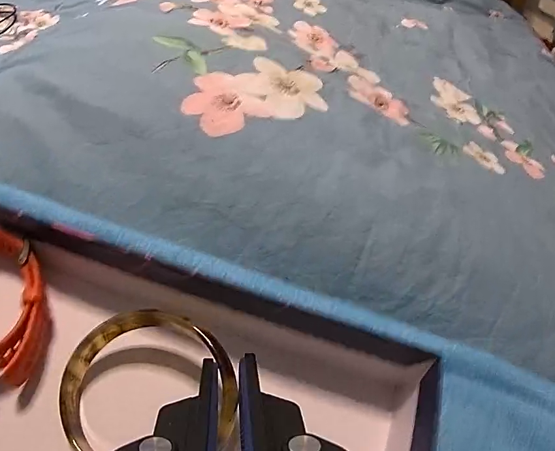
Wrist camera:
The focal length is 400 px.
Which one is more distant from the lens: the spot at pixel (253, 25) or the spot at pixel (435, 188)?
the spot at pixel (253, 25)
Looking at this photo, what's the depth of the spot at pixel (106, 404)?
122 millimeters
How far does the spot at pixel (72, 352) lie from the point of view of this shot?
132 millimeters
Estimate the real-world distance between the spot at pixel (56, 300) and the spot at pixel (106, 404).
51 millimeters
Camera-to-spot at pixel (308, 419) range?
132 millimeters
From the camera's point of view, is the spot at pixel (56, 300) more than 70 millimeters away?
yes
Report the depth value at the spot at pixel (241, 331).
140 millimeters
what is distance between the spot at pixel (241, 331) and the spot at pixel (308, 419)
41 millimeters
